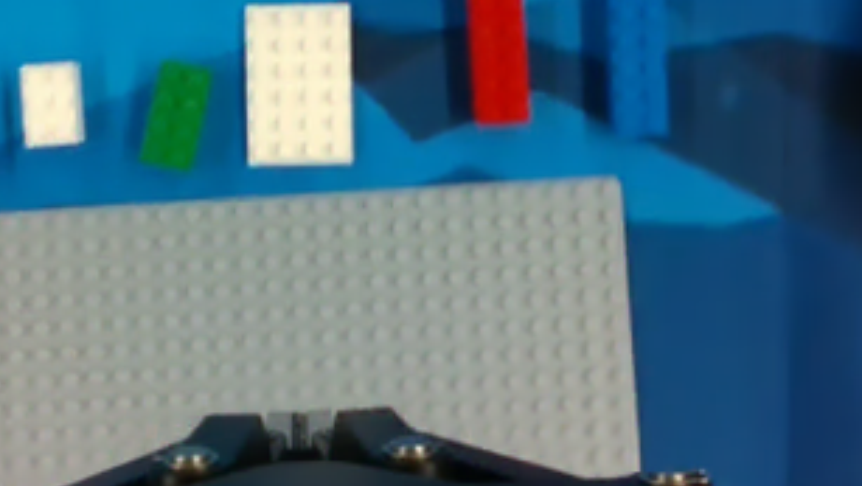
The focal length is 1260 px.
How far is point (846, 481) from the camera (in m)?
0.385
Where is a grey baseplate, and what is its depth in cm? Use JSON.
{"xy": [23, 330], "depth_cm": 39.3}
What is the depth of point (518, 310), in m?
0.388
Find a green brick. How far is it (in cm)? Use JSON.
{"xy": [175, 116], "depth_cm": 38.2}
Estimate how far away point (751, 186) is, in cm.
38.7
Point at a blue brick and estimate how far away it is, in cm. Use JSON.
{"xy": [638, 51], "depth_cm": 38.1}
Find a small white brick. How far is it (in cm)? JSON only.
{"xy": [51, 102], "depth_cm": 38.4}
